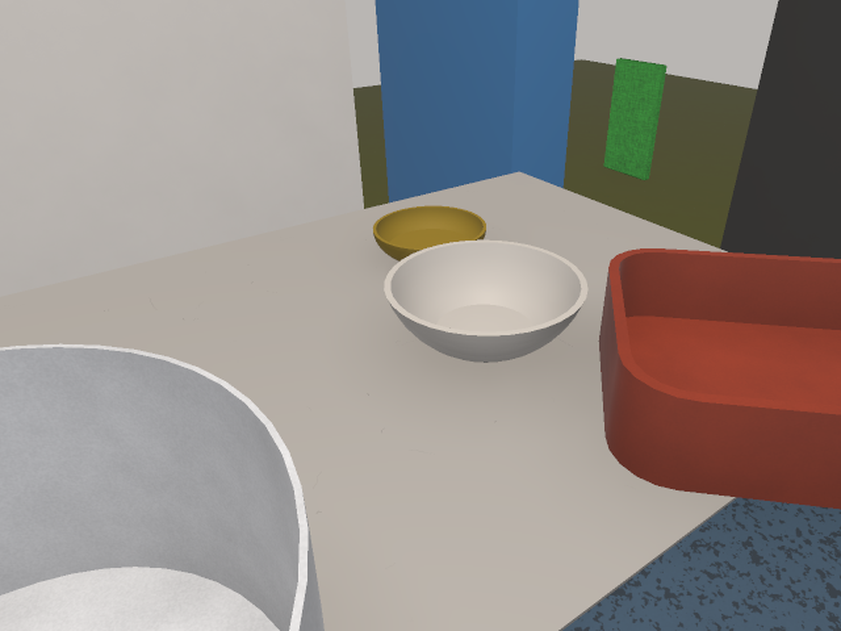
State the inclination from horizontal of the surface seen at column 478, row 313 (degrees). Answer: 0°.
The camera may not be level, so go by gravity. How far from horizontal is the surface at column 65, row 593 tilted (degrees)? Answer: 0°.
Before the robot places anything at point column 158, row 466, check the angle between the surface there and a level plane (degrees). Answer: 86°.
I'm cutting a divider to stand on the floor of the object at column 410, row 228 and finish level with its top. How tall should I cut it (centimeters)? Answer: 1.3 centimeters.
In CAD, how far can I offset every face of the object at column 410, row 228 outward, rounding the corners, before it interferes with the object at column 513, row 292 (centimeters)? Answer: 2.4 centimeters.
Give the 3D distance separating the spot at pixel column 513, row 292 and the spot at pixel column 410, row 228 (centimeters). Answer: 11.2 centimeters.
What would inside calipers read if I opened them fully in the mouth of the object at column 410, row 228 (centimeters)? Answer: 6.5 centimeters.
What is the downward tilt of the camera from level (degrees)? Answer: 31°.
